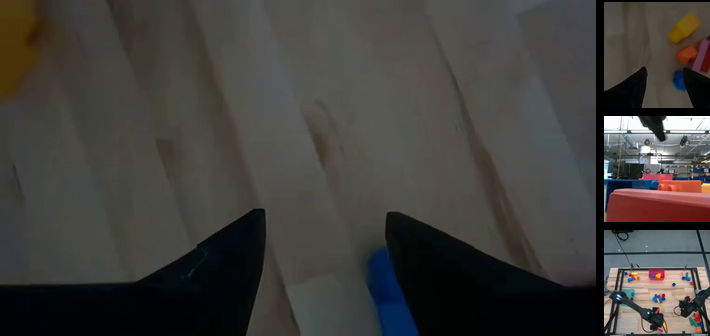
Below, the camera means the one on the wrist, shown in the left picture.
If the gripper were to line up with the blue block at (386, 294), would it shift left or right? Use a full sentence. With the gripper as reference, the blue block at (386, 294) sits to the right.
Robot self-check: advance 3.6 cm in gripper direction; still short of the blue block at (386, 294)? No
